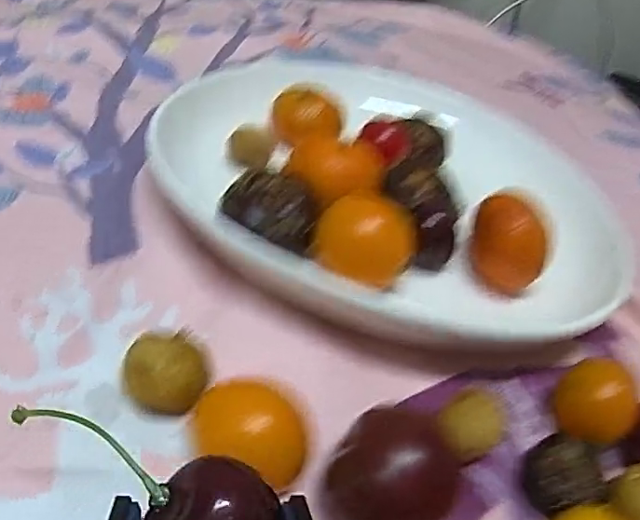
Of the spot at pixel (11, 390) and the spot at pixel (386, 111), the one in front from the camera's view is the spot at pixel (11, 390).
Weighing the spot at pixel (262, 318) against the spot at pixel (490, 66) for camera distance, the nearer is the spot at pixel (262, 318).
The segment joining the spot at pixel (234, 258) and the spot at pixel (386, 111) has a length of 21.4 centimeters.
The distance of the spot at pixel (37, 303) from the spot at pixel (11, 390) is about 4.5 centimeters.
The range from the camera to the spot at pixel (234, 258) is 21.8 centimeters.
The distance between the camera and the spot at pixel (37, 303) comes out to 20.7 centimeters.
